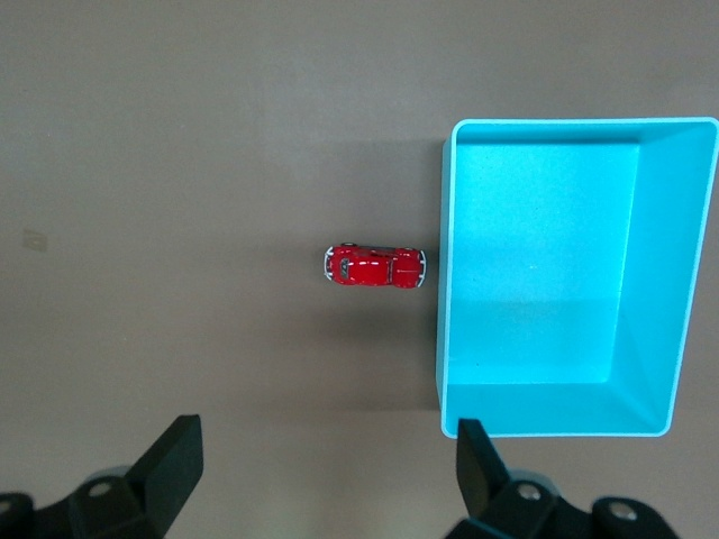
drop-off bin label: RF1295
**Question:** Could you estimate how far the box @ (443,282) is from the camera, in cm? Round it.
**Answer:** 47 cm

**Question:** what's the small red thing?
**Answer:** it's a little toy car.

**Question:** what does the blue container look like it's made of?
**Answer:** probably plastic

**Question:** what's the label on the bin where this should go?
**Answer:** the drop-off bin label is RF1295.

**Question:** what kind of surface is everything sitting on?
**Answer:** it's all on a plain, smooth grey surface.

